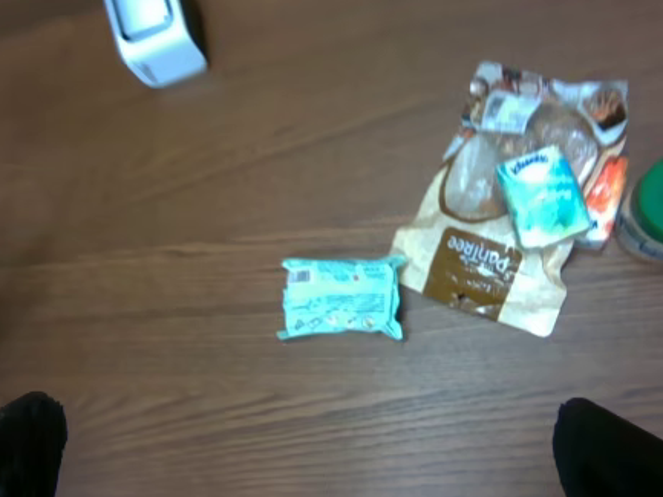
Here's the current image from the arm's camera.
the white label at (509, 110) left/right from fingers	17.0cm right
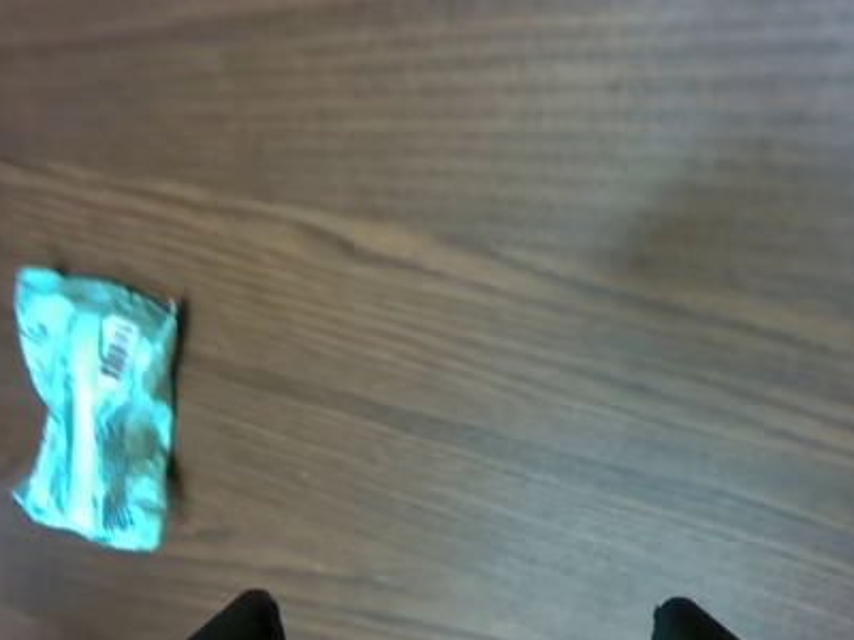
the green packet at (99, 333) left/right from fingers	16.5cm left
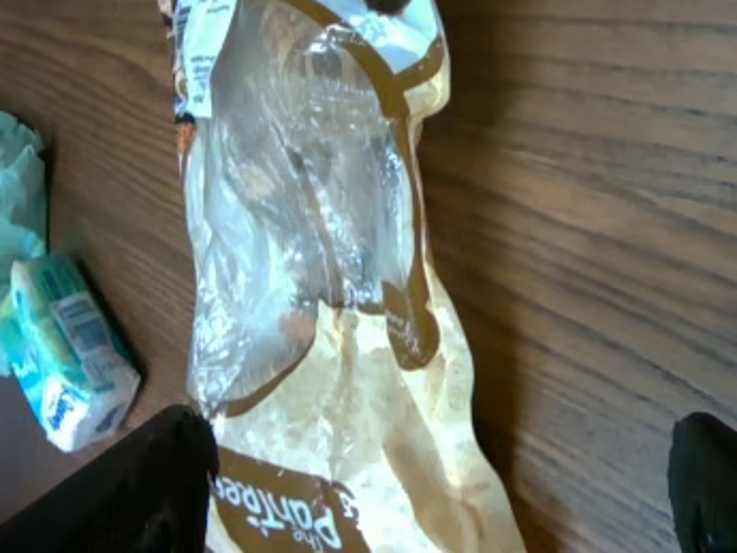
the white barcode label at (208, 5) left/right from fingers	6.9cm left
